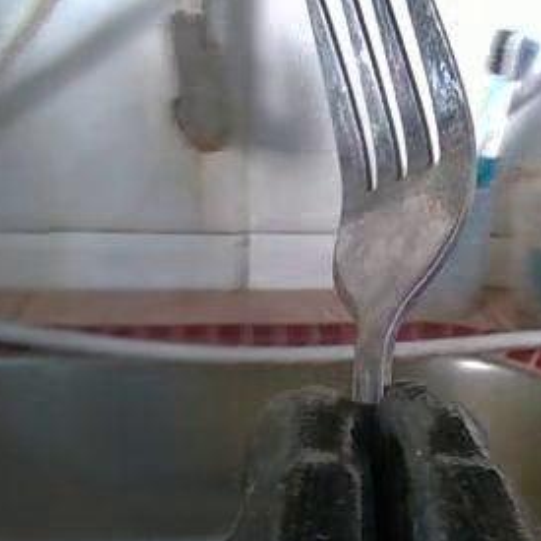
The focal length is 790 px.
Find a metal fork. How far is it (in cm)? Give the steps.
Pixel: (408, 183)
Endpoints: (339, 156), (474, 141)
Apparent size = sqrt((474 - 339)^2 + (156 - 141)^2) = 136 px
Physical size ≈ 2.1 cm
Distance = focal length * physical size / apparent size = 790 * 2.1 / 136 = 12.2 cm
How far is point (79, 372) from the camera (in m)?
0.429
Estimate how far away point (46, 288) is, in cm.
50.0
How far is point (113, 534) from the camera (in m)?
0.471
